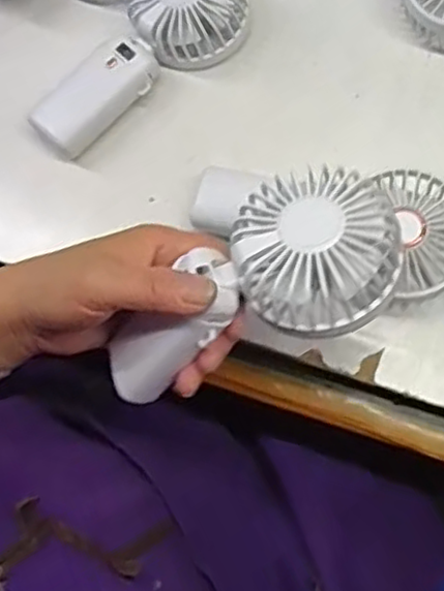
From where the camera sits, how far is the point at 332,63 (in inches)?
19.84

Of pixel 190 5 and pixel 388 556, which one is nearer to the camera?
pixel 190 5

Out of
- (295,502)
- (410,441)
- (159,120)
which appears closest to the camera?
(410,441)

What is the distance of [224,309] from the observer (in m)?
0.344

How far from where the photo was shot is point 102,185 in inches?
19.79

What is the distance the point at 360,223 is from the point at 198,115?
0.219 metres

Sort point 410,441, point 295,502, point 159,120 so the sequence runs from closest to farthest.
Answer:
point 410,441 < point 159,120 < point 295,502

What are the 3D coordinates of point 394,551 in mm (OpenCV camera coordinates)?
(137, 197, 551)

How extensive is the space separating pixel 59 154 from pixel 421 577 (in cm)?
41.4

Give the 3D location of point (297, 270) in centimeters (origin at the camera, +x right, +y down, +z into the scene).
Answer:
(3.7, -1.3, 32.7)

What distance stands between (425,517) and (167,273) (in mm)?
338

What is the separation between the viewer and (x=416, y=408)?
45.3cm

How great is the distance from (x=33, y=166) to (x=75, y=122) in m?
0.048

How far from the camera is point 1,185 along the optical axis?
51.8 centimetres

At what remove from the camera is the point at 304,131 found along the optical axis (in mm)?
492

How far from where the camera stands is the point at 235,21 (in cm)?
49.9

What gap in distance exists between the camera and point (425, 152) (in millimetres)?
473

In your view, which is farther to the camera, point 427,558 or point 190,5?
point 427,558

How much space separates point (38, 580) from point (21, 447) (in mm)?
76

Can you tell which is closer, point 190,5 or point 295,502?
point 190,5

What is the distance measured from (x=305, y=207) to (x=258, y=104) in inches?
7.64

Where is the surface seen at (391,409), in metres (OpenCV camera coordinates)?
(0.114, 0.075, 0.458)

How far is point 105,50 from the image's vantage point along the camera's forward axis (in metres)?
0.491
